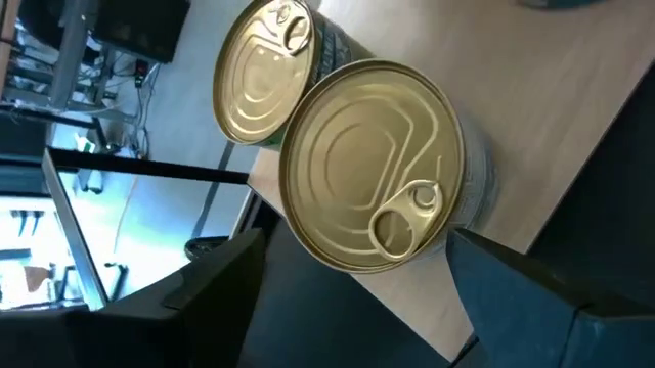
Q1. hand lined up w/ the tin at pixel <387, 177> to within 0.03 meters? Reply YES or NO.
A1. YES.

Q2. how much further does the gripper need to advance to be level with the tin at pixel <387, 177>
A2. The tin at pixel <387, 177>: 0.031 meters.

